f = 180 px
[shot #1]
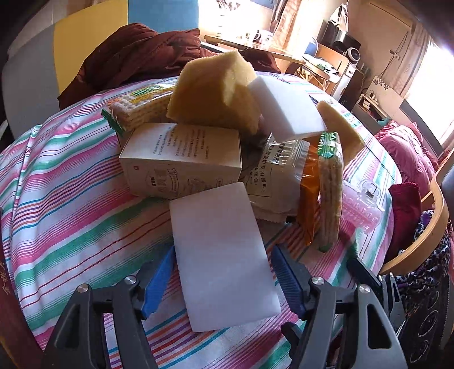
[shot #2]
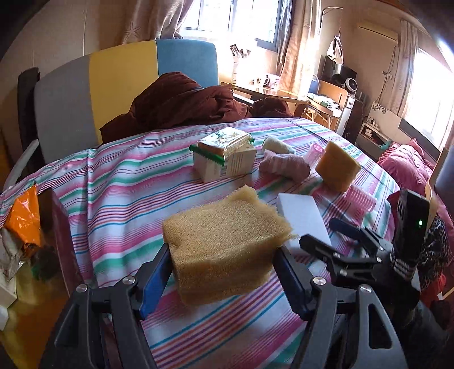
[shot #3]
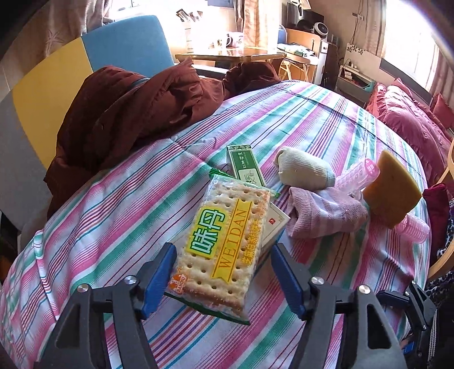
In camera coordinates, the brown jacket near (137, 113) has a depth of 8 inches.
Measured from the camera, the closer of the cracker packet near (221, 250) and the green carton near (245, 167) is the cracker packet.
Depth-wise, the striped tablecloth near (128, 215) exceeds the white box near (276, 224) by 2 inches.
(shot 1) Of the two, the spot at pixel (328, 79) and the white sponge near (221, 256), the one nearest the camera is the white sponge near (221, 256).
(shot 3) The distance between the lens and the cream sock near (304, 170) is 7 inches.
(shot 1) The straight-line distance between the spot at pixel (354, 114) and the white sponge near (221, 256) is 110 inches.
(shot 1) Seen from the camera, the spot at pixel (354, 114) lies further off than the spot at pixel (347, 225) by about 62 inches.
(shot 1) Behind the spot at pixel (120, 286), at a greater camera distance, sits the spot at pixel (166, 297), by 2 inches.
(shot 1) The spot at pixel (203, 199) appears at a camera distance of 5 inches.
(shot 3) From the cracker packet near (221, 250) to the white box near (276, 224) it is 2 inches.
